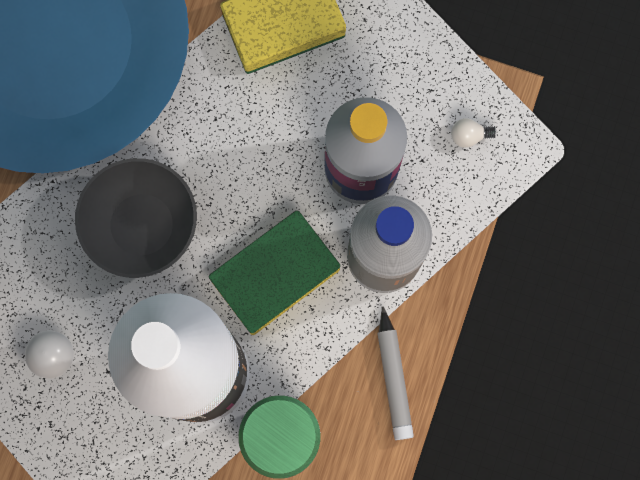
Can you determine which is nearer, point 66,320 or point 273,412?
point 273,412

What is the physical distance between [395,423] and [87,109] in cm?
41.0

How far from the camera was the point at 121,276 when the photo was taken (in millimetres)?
1034

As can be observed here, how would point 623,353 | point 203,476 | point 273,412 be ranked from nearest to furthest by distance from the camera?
point 273,412
point 203,476
point 623,353

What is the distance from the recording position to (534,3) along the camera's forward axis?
1960 millimetres

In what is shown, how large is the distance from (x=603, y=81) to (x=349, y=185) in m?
1.042

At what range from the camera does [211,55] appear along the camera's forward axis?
3.643 feet

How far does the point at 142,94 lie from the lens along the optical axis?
1.089 m

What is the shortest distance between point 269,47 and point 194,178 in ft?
0.463

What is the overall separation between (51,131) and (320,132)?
0.828 feet

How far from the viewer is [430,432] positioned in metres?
1.835

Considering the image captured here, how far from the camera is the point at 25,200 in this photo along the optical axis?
1.085 metres

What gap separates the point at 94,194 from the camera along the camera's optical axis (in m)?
1.061

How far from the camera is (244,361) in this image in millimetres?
988

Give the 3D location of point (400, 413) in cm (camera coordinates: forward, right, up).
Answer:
(103.4, 7.2, -15.5)

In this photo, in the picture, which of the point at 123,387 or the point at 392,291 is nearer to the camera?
the point at 123,387

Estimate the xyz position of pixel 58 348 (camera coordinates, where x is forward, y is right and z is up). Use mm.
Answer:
(1022, -230, -96)
